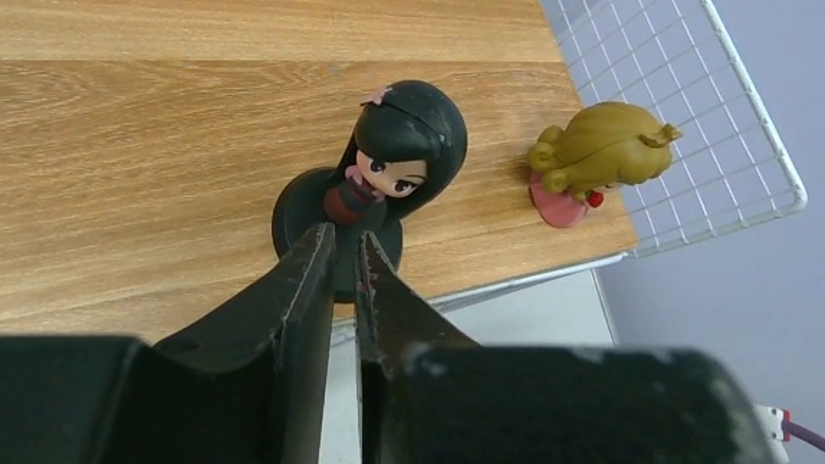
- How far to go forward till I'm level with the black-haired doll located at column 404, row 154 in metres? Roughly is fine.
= 0.02
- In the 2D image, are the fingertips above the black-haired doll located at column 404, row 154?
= no
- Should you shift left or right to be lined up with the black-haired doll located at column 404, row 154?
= right
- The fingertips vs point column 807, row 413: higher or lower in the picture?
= higher
